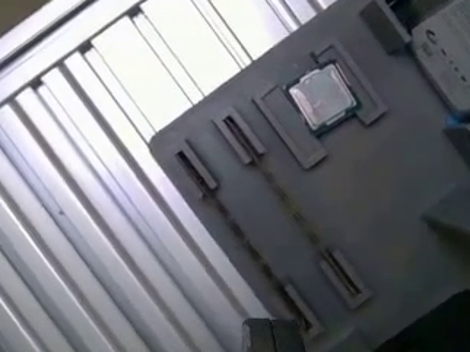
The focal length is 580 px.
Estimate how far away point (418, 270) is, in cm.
37.1
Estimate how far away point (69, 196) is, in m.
0.375
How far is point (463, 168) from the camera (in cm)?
37.1
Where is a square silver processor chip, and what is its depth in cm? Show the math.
Pixel: (324, 98)
Edges: (309, 73), (337, 120)
Apparent span = √((337 - 309)² + (120 - 73)²) = 55 px
True span ≈ 3.3 cm
Depth = focal length · true span / apparent span = 580 · 3.3 / 55 = 34.8 cm
